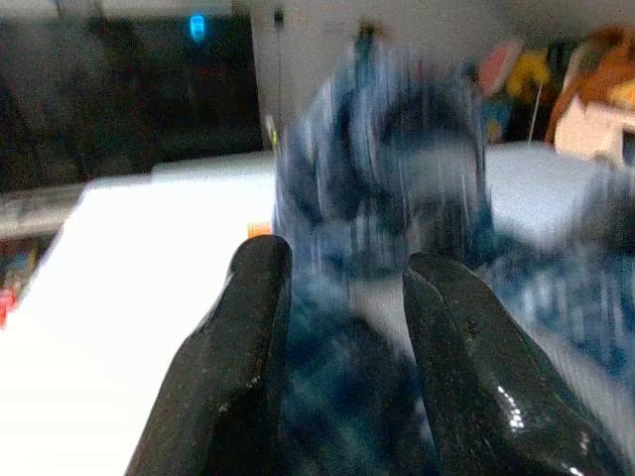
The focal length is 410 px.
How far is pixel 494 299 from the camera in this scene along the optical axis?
0.236ft

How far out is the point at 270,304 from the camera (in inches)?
2.72

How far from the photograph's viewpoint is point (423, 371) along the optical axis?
81 millimetres

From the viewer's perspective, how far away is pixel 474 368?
0.196ft

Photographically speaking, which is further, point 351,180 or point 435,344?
point 351,180

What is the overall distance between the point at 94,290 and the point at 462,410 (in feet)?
1.12

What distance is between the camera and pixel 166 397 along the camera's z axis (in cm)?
5.9

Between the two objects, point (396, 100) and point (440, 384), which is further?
point (396, 100)

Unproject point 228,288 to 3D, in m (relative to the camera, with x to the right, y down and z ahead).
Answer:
(-0.017, 0.009, 0.074)

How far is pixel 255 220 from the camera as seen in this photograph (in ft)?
1.52

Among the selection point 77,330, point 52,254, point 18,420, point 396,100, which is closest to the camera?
point 396,100

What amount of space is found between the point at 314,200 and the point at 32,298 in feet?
0.99

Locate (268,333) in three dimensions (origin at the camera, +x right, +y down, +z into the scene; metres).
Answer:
(-0.009, 0.015, 0.064)

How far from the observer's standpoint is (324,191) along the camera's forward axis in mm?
131

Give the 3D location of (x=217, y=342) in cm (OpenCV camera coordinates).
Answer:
(-1.6, 1.6, 6.2)

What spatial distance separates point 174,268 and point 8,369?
0.465ft

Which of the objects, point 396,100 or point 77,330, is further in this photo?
point 77,330

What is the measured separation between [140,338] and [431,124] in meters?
0.24

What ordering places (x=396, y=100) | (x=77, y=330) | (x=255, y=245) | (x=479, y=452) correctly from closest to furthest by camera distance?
(x=479, y=452) < (x=255, y=245) < (x=396, y=100) < (x=77, y=330)

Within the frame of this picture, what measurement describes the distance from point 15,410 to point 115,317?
86mm

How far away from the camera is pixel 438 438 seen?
0.07 metres

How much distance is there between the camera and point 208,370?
2.30 inches

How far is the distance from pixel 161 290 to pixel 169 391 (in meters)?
0.29
